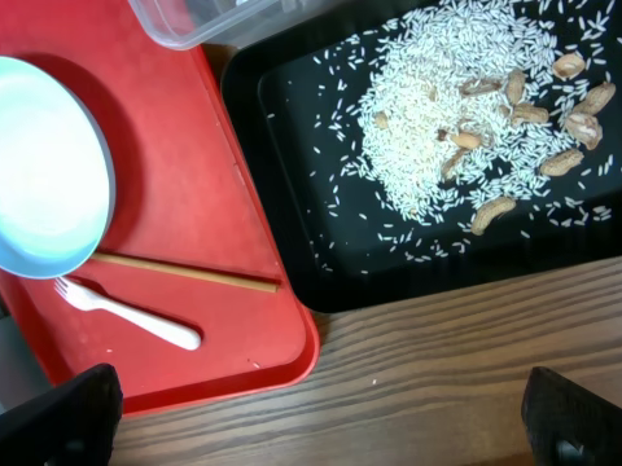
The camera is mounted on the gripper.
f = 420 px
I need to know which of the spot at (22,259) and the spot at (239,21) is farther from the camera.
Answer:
the spot at (22,259)
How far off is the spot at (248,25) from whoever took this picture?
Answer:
0.216 m
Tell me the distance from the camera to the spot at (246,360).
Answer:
0.380 m
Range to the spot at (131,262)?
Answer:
0.374 m
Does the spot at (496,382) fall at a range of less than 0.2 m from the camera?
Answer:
no
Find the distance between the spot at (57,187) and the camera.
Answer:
0.371 m
